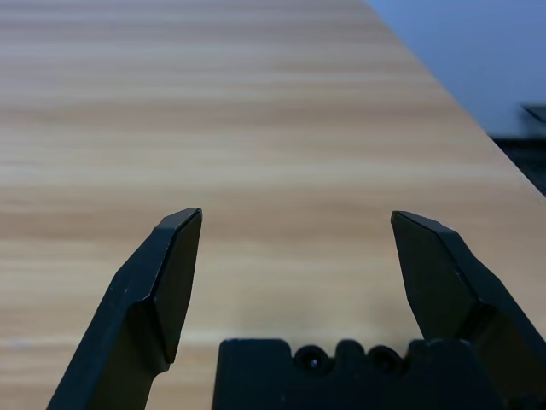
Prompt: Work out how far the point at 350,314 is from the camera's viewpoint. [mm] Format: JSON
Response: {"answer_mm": 198}

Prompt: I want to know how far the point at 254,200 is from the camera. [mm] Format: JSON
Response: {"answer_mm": 266}

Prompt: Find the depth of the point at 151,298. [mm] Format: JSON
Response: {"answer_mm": 80}

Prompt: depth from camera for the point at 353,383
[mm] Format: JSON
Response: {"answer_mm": 55}

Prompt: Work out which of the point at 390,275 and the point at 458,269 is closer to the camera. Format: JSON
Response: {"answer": "point at 458,269"}

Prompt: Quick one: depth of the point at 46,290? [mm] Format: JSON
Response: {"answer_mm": 207}

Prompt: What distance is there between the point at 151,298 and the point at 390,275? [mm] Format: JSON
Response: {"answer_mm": 175}

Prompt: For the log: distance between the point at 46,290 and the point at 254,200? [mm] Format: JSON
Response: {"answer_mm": 151}

